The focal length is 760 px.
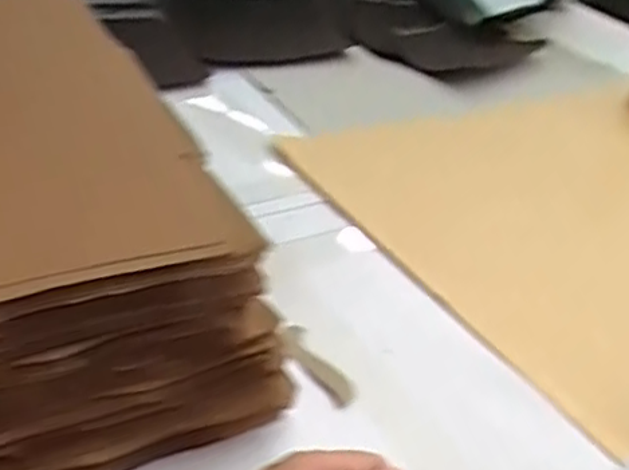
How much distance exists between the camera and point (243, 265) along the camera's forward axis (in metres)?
0.387

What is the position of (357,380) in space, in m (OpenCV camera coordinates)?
(0.029, 0.100, 0.521)

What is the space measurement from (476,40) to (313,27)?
237mm

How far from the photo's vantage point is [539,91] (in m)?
1.009

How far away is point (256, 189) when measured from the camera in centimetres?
68.6

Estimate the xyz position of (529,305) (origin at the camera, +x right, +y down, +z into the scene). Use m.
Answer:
(0.287, 0.095, 1.024)

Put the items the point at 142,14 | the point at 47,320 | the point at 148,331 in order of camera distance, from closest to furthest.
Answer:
the point at 47,320 < the point at 148,331 < the point at 142,14

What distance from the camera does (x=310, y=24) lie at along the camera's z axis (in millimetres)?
1097

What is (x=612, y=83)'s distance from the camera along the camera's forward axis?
1019mm

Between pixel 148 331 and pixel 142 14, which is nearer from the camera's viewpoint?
pixel 148 331

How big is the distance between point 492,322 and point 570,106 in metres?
0.304

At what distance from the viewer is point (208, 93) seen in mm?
851

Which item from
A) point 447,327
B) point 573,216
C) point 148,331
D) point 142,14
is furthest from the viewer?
point 573,216

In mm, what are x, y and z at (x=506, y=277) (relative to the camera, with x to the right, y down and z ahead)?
(254, 57, 1014)

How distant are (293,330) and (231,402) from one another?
0.419 ft

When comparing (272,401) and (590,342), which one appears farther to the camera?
(590,342)

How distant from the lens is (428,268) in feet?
3.216

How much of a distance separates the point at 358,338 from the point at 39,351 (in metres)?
0.257

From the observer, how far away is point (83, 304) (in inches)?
13.76

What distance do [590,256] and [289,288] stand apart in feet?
2.016

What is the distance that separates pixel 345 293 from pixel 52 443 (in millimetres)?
264

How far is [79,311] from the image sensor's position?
1.152 feet

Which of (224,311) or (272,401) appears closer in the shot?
(224,311)
